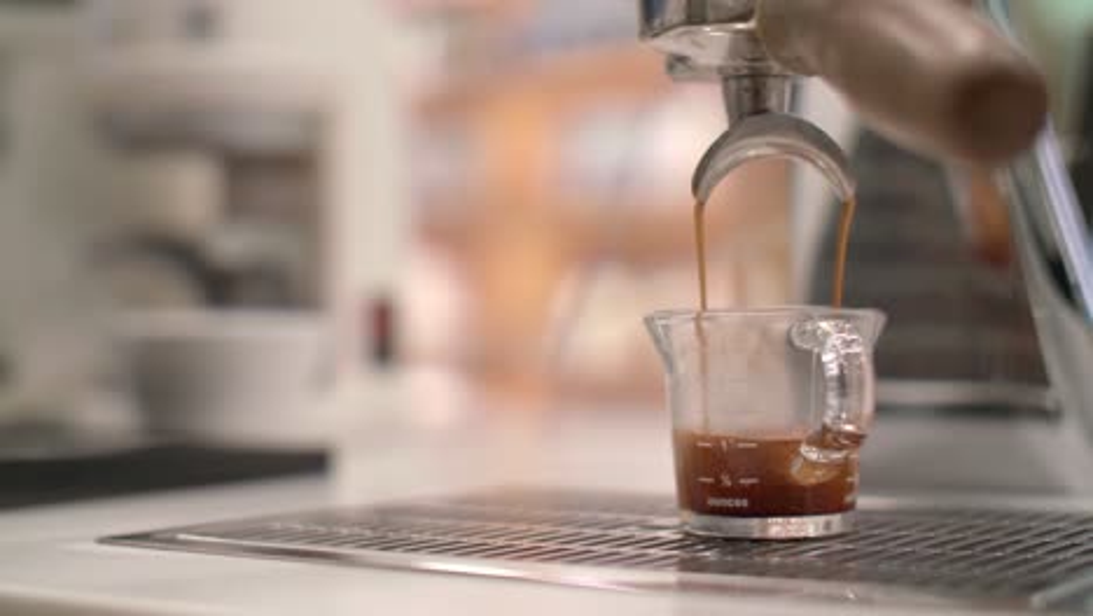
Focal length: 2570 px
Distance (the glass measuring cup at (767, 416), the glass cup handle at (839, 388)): 0.023m
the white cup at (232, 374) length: 0.096m
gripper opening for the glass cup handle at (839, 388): 0.014m
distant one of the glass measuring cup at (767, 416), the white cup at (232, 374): The white cup
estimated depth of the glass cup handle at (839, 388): 0.697m
